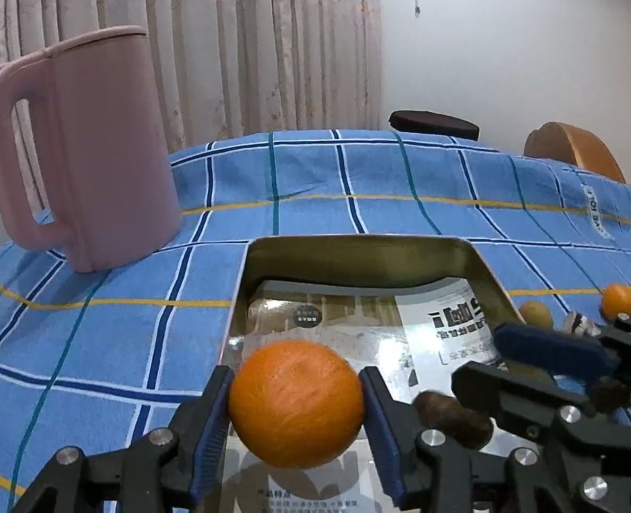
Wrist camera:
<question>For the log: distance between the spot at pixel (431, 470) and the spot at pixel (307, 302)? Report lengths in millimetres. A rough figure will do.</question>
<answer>Estimated: 156 mm.</answer>
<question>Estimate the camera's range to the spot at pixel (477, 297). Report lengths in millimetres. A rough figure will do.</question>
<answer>That's 192 mm.</answer>
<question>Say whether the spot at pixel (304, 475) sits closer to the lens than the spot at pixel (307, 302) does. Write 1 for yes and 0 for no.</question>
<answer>1</answer>
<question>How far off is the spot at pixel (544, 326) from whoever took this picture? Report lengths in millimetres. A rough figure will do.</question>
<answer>178 mm.</answer>
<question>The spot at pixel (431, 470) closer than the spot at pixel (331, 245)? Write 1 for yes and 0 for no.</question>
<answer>1</answer>
